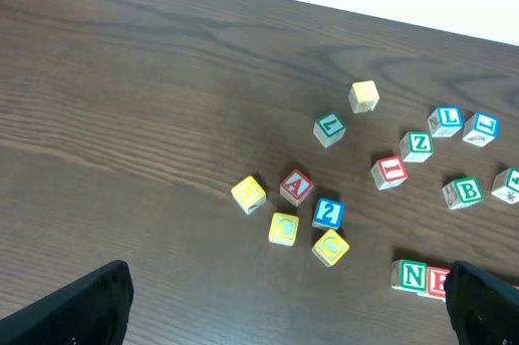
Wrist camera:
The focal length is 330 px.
If I tell you to grab whichever is farther right in the image, which do you take, the block seen at <481, 124> or the yellow cube seen at <331, 246>? Format: JSON

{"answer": "the block"}

Would moving the block seen at <481, 124> a bit to the right, as the camera sees it, bring it sideways closer to the yellow cube seen at <331, 246>? Format: JSON

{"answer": "no"}

